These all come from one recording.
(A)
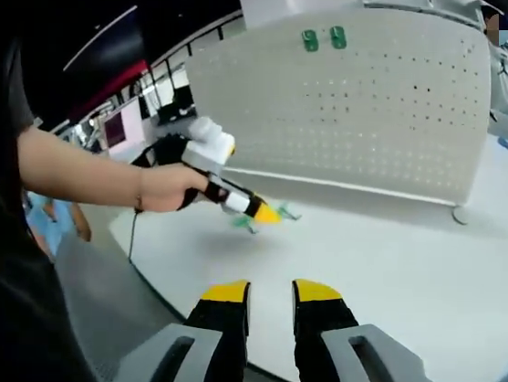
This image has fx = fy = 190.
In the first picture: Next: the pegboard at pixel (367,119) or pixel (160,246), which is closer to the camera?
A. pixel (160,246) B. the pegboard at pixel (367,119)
B
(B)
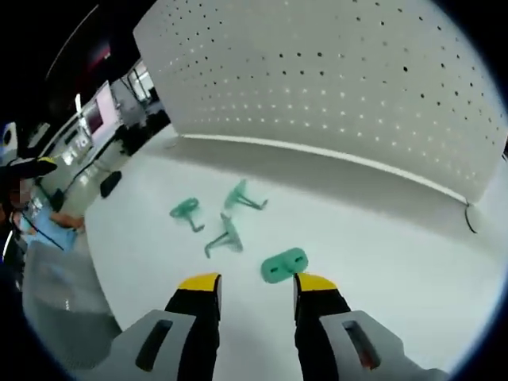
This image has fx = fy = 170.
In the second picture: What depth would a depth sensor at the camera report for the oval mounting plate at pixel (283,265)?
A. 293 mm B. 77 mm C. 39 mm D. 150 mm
D
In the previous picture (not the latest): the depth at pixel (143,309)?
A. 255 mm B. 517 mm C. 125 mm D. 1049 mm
A
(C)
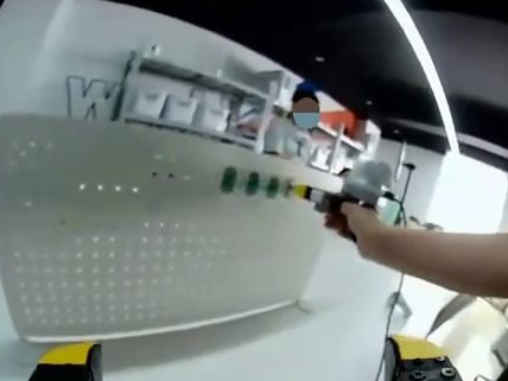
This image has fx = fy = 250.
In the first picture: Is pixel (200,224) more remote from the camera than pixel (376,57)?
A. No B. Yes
B
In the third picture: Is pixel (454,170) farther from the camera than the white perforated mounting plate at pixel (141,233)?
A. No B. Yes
B
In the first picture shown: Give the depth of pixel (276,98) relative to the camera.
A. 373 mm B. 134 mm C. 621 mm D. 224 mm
A
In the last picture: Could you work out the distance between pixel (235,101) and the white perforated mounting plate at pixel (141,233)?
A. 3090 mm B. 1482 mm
A
